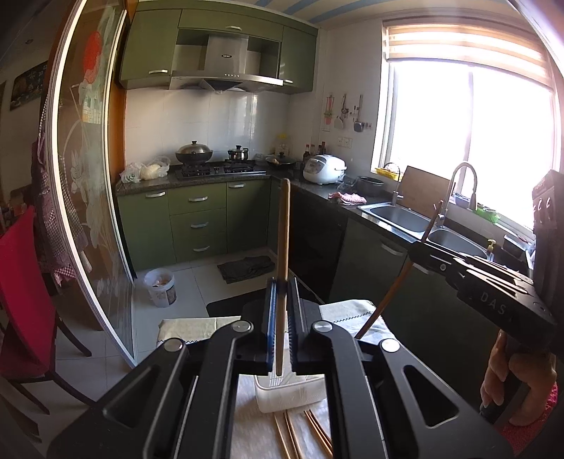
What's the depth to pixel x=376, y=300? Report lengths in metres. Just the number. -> 1.045
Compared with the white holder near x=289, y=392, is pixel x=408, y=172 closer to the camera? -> Nope
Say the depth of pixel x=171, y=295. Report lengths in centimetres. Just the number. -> 138.0
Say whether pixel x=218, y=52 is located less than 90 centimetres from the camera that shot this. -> Nope
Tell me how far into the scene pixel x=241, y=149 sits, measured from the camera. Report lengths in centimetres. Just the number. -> 189.6
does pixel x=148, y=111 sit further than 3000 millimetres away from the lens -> Nope
